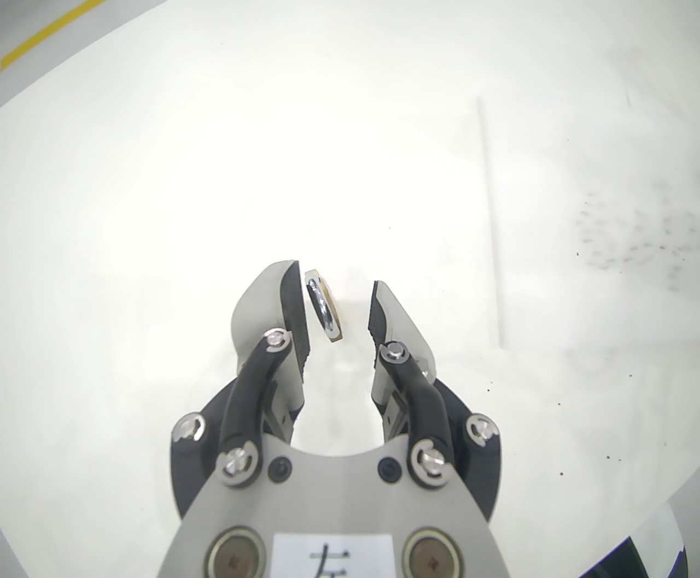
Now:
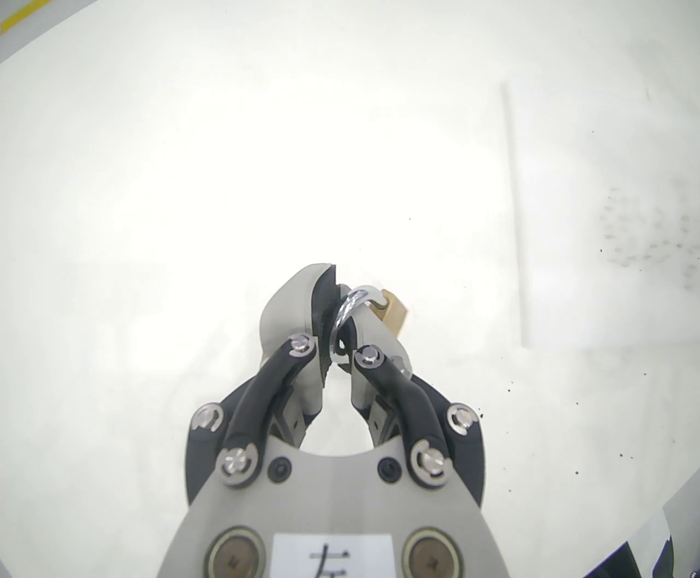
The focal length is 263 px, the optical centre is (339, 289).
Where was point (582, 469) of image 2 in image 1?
[566, 470]
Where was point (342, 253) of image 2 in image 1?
[324, 255]
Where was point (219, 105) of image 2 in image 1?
[214, 127]
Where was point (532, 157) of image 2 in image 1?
[507, 166]
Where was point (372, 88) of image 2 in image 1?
[354, 108]
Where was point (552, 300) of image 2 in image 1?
[529, 302]
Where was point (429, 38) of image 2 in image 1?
[407, 58]
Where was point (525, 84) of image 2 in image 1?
[500, 97]
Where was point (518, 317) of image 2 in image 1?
[495, 319]
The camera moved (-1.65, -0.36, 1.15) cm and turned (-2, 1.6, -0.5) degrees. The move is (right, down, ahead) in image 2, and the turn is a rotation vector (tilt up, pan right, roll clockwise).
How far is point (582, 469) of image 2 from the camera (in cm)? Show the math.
Match in image 1: (566, 470)
Lens distortion: too large to triangulate
Depth by eye ~ 17.4 cm
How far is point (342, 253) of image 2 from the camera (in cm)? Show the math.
Match in image 1: (324, 255)
Lens distortion: small
Corrected for the turn = (324, 255) rotated by (2, -1.6, 0.5) degrees = (317, 245)
Parallax in x = 317 - 342 = -25 px
Pixels from centre = 317 - 339 = -22 px
Depth = (focal length * move right - pixels from centre * move ahead) / parallax = (263 * (-1.65) - (-22) * 1.15) / (-25) = (-433.95 - (-25.3)) / (-25) = -408.65 / (-25) = 16.3 cm
